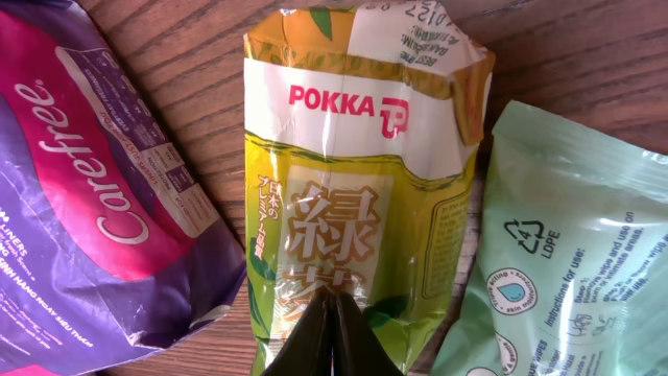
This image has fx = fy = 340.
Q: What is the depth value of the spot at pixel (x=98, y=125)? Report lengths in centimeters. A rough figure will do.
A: Around 11 cm.
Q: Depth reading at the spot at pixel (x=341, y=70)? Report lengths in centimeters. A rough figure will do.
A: Somewhere near 6 cm.
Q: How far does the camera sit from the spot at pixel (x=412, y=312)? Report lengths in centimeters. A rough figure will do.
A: 8 cm or so.
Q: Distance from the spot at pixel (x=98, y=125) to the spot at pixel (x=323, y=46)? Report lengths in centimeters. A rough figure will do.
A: approx 9 cm
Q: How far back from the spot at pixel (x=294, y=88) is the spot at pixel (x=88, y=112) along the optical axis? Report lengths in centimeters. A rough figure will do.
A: 4 cm behind.
